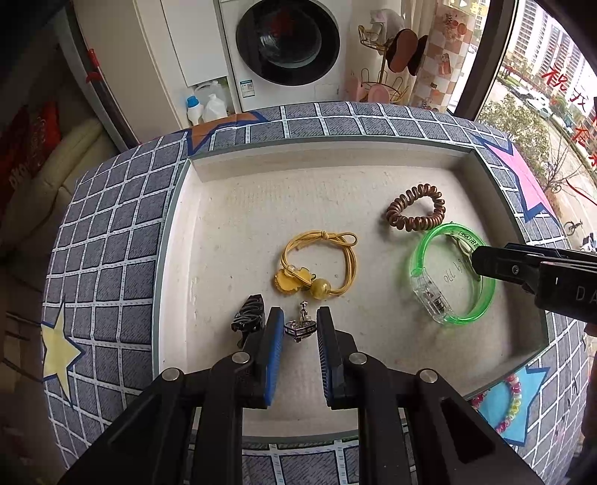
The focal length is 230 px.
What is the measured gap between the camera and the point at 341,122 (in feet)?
0.770

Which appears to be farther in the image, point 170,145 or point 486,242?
point 170,145

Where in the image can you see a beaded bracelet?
[513,403]

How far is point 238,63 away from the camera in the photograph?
32.45 inches

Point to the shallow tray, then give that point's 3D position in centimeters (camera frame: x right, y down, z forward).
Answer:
[328, 160], at (2.6, -8.7, 19.8)

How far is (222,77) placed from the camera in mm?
899

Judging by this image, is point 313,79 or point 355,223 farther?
point 313,79

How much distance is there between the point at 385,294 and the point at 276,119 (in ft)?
0.745

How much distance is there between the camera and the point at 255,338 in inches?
3.55

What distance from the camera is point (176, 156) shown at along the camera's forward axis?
0.229 metres

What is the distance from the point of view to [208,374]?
0.070 metres

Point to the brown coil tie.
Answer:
[414, 208]

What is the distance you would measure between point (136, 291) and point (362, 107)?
1.076 feet

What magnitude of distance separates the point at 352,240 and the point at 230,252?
9.3 centimetres

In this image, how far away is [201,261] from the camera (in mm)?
169

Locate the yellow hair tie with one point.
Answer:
(317, 261)

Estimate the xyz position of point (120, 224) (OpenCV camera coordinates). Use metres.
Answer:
(-0.197, -0.033, 0.193)

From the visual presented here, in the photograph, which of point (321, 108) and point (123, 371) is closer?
point (123, 371)

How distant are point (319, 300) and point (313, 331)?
0.024 m

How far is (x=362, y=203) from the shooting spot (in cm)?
18.5

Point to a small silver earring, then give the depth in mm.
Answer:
(299, 327), 136 mm

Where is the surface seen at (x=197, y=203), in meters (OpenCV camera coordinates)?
(-0.094, -0.047, 0.192)
